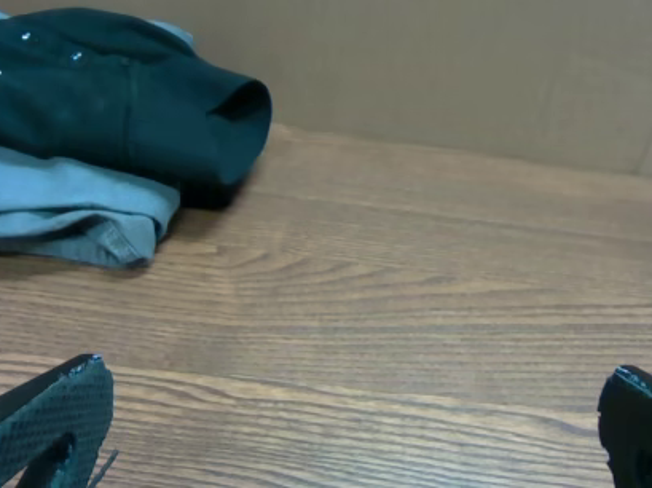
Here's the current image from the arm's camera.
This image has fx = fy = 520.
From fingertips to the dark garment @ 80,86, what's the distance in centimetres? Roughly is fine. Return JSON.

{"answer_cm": 38}

